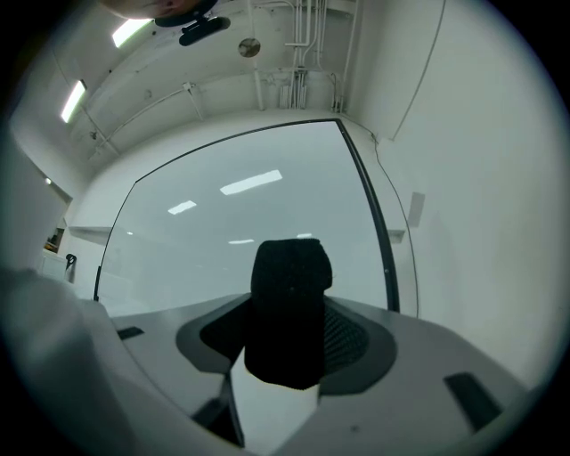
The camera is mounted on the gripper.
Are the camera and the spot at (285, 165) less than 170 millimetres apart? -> No.
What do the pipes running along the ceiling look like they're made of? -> They look like painted metal.
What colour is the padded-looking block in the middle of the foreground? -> It is black.
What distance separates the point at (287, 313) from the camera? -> Roughly 93 millimetres.
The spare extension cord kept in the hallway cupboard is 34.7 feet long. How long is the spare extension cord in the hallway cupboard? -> 34.7 feet
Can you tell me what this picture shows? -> It's a fisheye view of a pale room with a large, dark-framed glossy board, pipes and lights on the ceiling, and parts of a gripper in the foreground.
